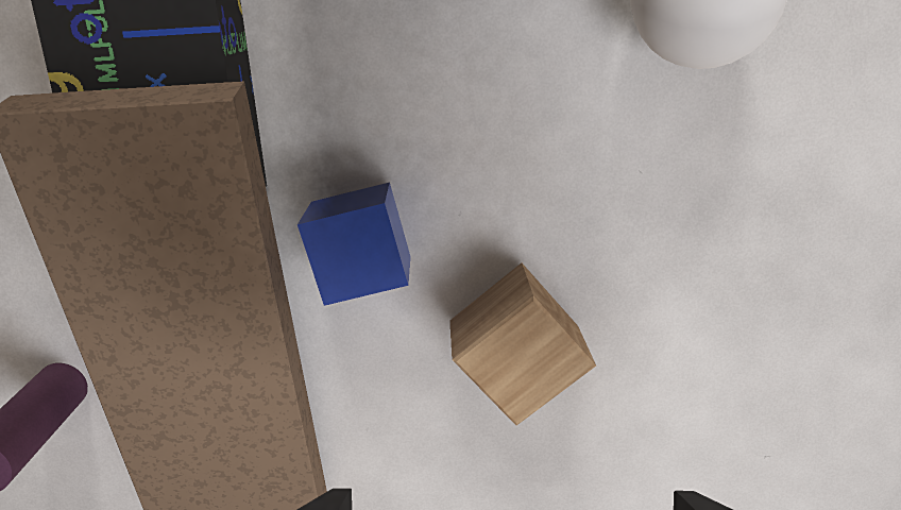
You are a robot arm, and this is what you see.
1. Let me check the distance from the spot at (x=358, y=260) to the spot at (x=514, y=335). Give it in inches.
Approx. 2.0 inches
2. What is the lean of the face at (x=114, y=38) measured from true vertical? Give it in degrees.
Approx. 90 degrees
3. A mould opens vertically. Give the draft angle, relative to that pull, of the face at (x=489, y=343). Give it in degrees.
Approx. 89 degrees
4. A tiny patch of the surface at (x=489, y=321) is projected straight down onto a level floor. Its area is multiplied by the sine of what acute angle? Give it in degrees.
Approx. 0 degrees
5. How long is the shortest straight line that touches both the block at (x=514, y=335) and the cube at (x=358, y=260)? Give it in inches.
Approx. 1.0 inches
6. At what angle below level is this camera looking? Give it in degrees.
Approx. 71 degrees
